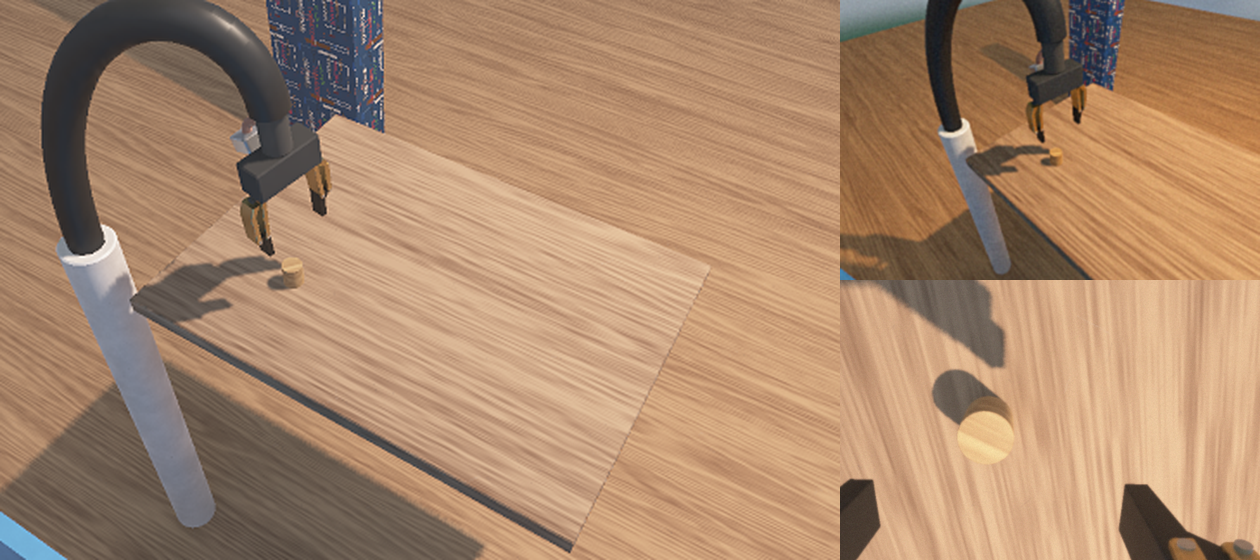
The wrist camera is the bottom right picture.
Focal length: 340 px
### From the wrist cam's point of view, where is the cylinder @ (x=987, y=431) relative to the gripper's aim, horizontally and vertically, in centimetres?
Left: 1.2 centimetres; up: 0.9 centimetres

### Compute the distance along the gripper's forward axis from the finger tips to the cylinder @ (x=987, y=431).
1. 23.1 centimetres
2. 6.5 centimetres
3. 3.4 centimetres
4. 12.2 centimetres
2. 6.5 centimetres

